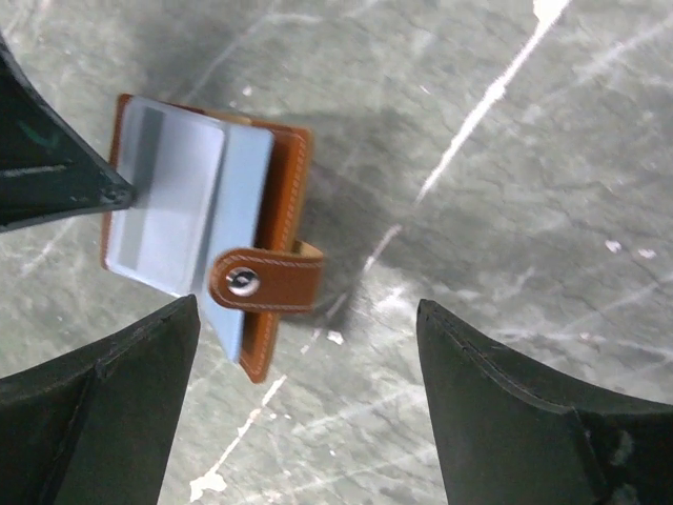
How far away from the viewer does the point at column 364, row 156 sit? 20.3 centimeters.
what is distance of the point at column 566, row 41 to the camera 16.7 centimeters.
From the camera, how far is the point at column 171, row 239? 23.3 centimeters.
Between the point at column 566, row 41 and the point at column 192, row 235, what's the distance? 18.1 centimeters.
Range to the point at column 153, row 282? 24.0 centimeters.
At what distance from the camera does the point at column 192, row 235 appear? 22.9 centimeters.
